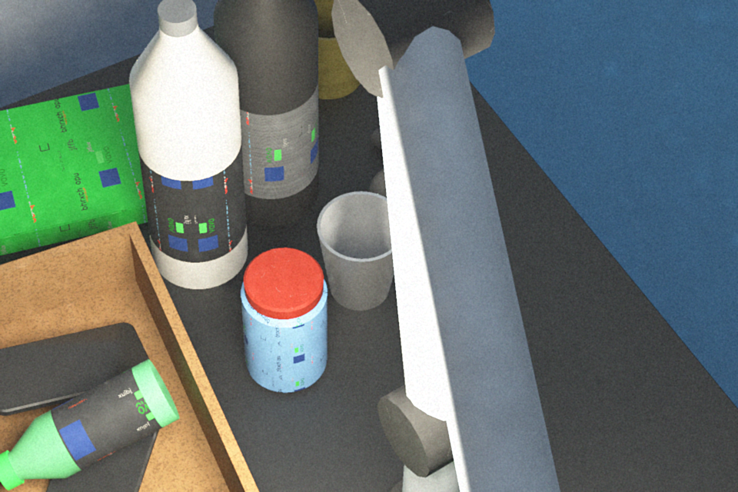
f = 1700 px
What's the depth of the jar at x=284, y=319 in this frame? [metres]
1.39 m.
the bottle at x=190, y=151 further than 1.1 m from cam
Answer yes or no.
Yes
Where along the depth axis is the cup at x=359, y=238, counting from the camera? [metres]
Looks like 1.54 m.
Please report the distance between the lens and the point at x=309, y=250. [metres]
About 1.57 m.
